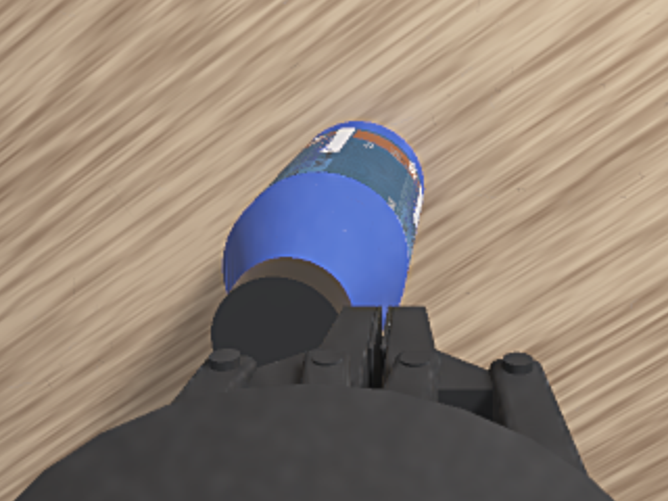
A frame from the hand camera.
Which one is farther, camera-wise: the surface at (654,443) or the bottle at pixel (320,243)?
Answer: surface at (654,443)
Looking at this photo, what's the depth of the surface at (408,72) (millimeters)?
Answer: 301
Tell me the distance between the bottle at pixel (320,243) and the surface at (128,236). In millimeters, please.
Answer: 158
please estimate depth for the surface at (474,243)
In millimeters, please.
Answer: 318
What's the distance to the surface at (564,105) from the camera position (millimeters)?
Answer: 296
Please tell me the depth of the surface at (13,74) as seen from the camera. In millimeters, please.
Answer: 325
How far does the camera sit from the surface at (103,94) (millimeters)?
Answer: 323
